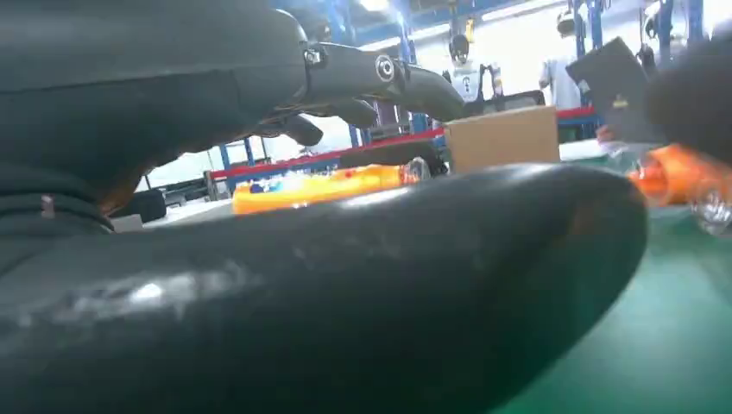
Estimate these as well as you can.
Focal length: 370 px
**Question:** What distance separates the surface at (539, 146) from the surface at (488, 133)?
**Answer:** Around 9.9 centimetres

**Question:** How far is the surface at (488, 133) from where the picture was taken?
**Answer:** Around 72.8 centimetres

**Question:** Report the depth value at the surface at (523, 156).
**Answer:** Around 71.7 centimetres

